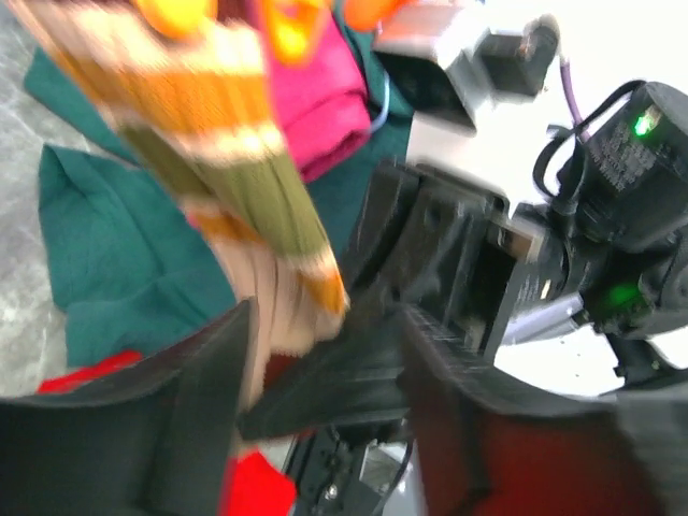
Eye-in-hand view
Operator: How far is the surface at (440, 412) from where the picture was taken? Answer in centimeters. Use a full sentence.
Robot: In this image, the depth of the surface at (440, 412) is roughly 8.6cm.
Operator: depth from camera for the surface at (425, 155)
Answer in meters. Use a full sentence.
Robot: Looking through the camera, the surface at (425, 155) is about 0.311m away.
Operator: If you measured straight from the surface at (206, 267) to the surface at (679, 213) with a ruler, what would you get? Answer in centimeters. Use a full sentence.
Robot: A straight line from the surface at (206, 267) to the surface at (679, 213) would be 41.2cm long.
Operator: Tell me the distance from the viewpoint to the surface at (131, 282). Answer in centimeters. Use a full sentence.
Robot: Measured from the camera, the surface at (131, 282) is 43.9cm away.
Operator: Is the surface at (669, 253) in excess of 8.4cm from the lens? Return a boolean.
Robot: True
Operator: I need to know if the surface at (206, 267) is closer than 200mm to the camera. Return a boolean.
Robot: False
